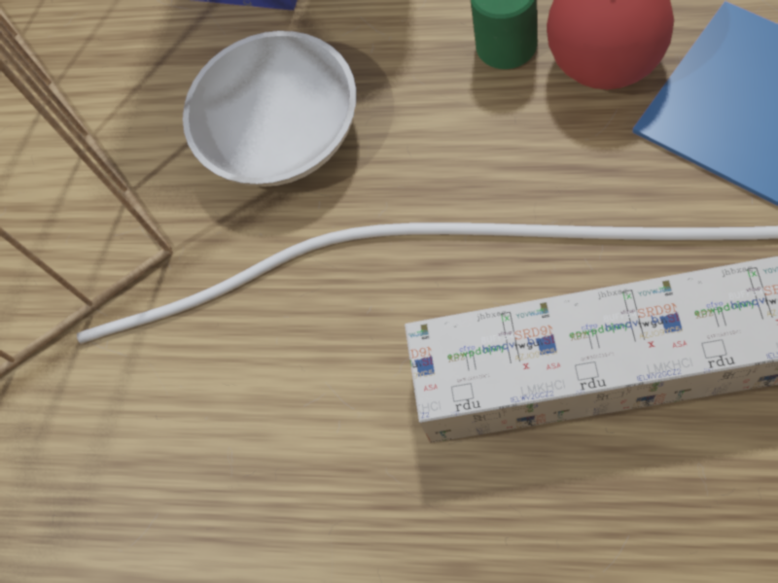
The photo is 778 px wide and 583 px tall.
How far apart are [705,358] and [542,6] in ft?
0.748

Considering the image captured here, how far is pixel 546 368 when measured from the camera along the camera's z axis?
0.393 meters

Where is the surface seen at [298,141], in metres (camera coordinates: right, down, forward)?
(-0.048, -0.080, 0.498)

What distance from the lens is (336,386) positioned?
447mm

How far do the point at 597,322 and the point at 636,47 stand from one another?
139mm

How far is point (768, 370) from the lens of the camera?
0.391 meters

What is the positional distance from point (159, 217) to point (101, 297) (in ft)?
0.175

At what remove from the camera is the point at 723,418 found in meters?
0.413

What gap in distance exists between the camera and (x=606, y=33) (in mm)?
438

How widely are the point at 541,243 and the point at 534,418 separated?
0.303 ft

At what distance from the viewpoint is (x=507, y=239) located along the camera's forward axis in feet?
1.515

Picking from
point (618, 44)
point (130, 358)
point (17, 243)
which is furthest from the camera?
point (130, 358)

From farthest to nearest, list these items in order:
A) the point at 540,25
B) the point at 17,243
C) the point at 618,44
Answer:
the point at 540,25 > the point at 618,44 > the point at 17,243

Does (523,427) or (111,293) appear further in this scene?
(111,293)

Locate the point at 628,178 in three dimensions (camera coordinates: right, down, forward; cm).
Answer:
(11.9, -5.6, 46.4)

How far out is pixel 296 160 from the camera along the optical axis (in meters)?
0.493

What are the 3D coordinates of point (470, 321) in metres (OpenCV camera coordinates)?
(0.035, 0.013, 0.406)

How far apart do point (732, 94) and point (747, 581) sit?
0.235 metres

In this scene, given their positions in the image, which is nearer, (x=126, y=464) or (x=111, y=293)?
(x=126, y=464)

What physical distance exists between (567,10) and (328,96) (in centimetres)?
13.4

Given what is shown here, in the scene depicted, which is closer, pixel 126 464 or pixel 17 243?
pixel 17 243

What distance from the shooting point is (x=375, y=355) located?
17.70 inches

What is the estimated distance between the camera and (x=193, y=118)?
0.492m
